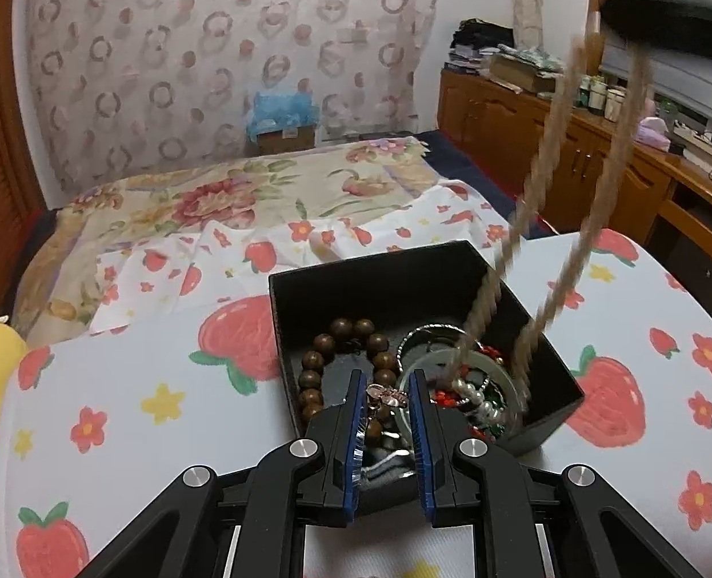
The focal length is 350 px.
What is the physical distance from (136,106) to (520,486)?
207.7cm

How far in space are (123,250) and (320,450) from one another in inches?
36.25

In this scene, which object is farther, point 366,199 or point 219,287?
point 366,199

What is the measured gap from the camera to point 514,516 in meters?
0.051

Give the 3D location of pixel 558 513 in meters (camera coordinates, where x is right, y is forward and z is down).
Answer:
(0.043, 0.056, 0.050)

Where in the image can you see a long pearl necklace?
(534,189)

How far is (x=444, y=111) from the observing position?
1.978 m

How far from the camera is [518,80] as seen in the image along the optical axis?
1330 millimetres

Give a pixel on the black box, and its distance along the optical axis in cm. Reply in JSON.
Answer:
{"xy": [378, 273], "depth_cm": 21.3}

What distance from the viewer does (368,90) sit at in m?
1.787

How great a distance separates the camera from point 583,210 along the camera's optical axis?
119.6 cm

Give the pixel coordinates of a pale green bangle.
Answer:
[443,357]

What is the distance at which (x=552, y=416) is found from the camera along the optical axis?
0.419 feet

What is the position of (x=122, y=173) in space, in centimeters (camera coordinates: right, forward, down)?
(-134.3, 160.1, -64.8)

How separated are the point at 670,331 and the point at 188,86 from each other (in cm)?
203.7

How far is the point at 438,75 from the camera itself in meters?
1.863

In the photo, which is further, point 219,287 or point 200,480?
point 219,287

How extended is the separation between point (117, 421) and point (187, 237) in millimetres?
696

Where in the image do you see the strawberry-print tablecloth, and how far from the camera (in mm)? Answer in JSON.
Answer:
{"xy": [121, 418], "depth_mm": 184}

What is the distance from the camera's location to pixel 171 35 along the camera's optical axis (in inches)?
48.98

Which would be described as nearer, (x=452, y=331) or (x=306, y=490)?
(x=306, y=490)

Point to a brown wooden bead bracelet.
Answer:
(331,355)
